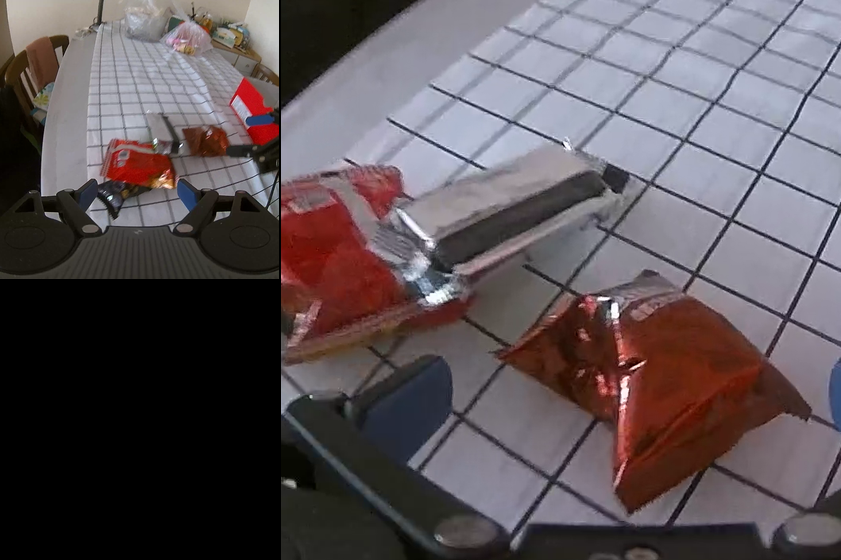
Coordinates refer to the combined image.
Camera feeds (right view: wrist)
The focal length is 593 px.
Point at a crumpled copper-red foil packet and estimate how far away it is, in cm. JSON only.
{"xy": [656, 382], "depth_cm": 18.7}
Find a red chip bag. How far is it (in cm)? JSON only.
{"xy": [314, 255], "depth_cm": 22.2}
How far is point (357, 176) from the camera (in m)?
0.270
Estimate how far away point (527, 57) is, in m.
0.384
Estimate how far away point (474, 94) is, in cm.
36.0
